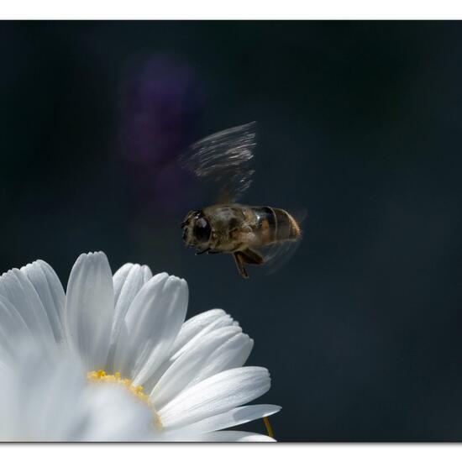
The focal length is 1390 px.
Tell me the distance from the camera to the white petal at pixel column 90, row 309.
A. 7.0 centimeters B. 14.8 centimeters C. 31.3 centimeters
=> B. 14.8 centimeters
How wide does the hand have to open to take the hoverfly?
=> 1.5 centimeters.
Would you mind estimating how wide the white petal at pixel column 90, row 309 is?
=> 0.5 centimeters.
